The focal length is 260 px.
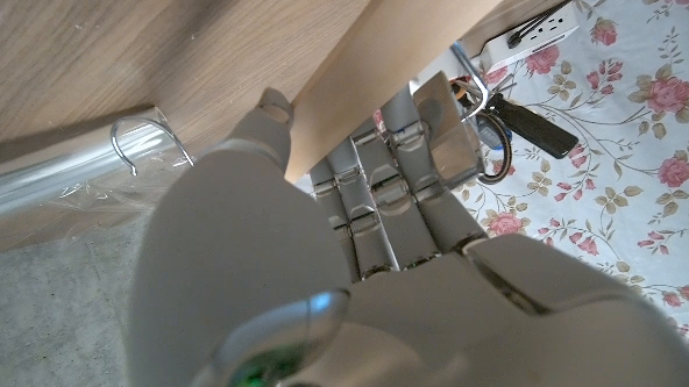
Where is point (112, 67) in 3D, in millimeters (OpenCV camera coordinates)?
(-201, -99, 224)

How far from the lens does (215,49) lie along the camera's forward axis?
0.25 meters

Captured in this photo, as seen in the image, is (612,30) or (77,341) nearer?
(612,30)

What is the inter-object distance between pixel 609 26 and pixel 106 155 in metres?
0.83

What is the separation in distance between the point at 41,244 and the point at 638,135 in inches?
59.95

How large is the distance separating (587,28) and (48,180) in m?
0.89

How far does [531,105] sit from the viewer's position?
56.7 cm

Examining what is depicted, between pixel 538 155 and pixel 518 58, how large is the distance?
189 mm

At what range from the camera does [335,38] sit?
0.32 m

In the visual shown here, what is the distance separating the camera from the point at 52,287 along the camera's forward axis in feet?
2.55

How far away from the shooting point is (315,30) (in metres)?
0.29

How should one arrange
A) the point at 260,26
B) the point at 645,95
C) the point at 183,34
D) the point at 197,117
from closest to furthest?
the point at 183,34, the point at 260,26, the point at 197,117, the point at 645,95

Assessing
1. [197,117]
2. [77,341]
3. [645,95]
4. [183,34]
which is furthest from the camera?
[77,341]

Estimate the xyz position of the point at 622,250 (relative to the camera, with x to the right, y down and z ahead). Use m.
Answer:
(0.565, 0.108, 0.535)

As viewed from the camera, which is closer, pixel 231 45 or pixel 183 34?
pixel 183 34

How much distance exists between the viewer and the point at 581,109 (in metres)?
0.54

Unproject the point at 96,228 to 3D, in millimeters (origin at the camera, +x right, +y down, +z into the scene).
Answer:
(-846, 110, 856)

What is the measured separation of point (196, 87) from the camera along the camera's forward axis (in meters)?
0.30

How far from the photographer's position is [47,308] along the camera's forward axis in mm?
754

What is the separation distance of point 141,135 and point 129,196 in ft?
1.57

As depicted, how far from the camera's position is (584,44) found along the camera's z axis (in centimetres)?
53.2

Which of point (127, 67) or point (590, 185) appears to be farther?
point (590, 185)

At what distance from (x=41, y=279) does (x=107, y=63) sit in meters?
0.97
